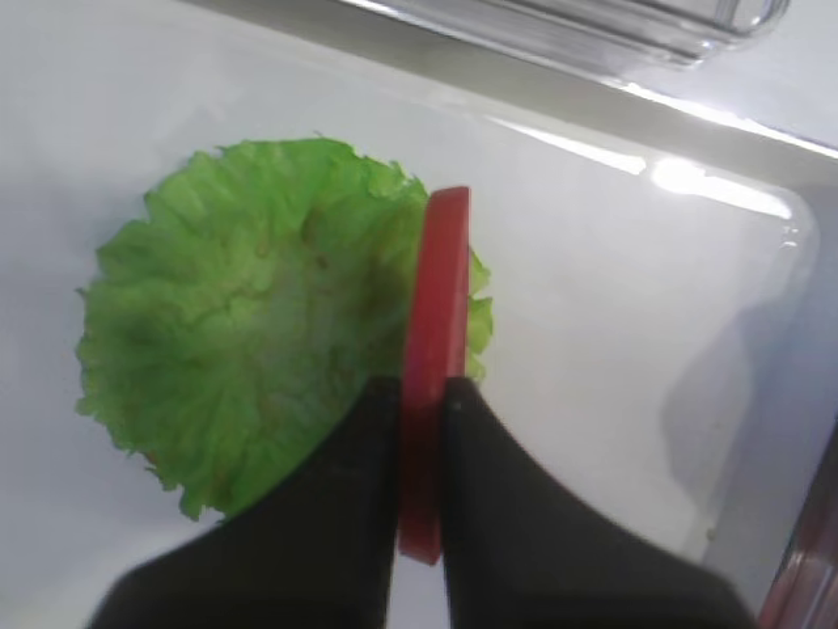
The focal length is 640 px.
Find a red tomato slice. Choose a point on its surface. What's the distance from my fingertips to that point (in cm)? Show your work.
Where the fingertips would meet: pixel (421, 471), depth ≈ 11.9 cm
Red tomato slice: pixel (436, 303), depth ≈ 11.5 cm
Forward = object depth − fingertip depth = 11.5 − 11.9 = -0.4 cm
Right of the fingertips ≈ 0.3 cm
Down from the fingertips ≈ -3.1 cm
Distance = √(forward² + right² + down²) = √((-0.4)² + 0.3² + (-3.1)²) = 3.1 cm
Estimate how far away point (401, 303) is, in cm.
19.5
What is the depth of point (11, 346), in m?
0.211
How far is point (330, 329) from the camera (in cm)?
20.0
